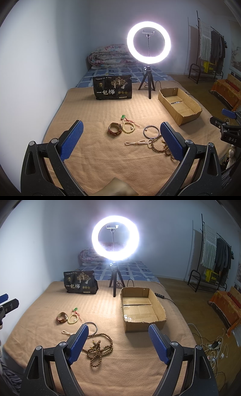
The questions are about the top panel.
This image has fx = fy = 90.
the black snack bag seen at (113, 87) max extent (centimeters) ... 23.4
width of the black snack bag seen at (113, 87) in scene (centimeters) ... 14.1
